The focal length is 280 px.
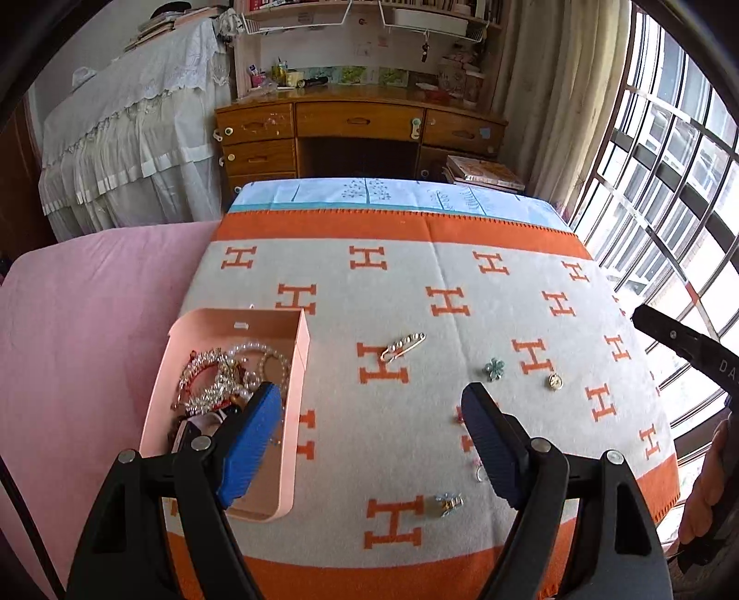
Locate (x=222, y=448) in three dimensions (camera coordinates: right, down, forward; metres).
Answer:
(-0.043, 0.040, 0.068)

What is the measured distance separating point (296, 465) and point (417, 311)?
20.3cm

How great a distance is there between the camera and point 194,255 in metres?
0.534

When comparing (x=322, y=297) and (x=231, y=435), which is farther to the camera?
(x=322, y=297)

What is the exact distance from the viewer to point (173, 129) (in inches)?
30.09

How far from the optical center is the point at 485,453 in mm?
83

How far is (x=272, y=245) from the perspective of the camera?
1.218ft

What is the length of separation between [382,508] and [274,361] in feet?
0.551

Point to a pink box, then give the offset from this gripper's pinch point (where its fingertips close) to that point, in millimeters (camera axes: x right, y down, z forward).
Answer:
[296,369], offset (-59, 12, 94)

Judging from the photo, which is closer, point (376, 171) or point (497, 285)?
point (497, 285)

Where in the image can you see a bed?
[83,351]

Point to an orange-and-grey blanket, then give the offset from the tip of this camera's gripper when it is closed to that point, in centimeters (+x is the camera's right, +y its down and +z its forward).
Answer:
(416,277), offset (6.0, -7.8, 21.5)

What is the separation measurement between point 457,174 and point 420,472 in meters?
0.897

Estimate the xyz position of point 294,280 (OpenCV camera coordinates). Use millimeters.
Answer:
(-88, -39, 333)

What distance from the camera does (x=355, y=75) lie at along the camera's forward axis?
1.116 m

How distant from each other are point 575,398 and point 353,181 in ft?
1.645

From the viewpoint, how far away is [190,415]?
20.6 cm

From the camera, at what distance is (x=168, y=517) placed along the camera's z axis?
6.17 inches

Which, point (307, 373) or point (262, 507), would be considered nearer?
point (262, 507)

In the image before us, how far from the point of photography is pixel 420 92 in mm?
1052
